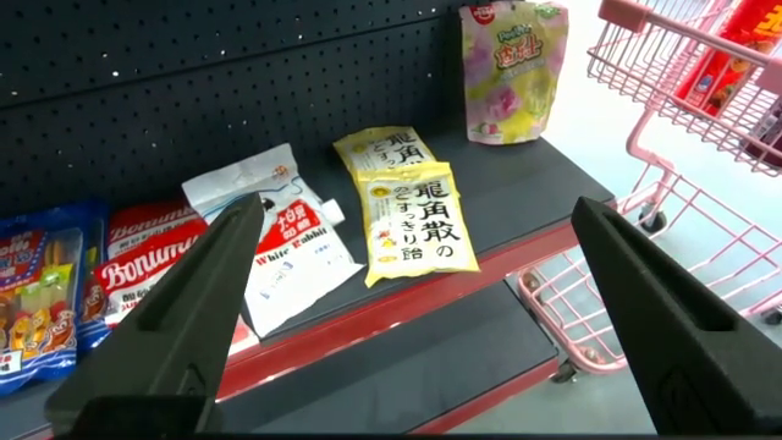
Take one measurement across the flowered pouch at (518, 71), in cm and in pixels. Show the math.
Real size: about 15.2 cm
Edges: (463, 74), (560, 70)
Apparent size = sqrt((560 - 463)^2 + (74 - 70)^2) = 97 px
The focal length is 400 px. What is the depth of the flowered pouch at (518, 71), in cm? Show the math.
Distance = focal length * real size / apparent size = 400 * 15.2 / 97 = 62.7 cm
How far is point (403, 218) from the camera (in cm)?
50.6
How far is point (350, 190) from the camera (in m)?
0.570
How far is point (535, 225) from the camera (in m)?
0.535
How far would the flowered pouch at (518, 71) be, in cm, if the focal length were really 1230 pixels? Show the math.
Distance = focal length * real size / apparent size = 1230 * 15.2 / 97 = 192.7 cm
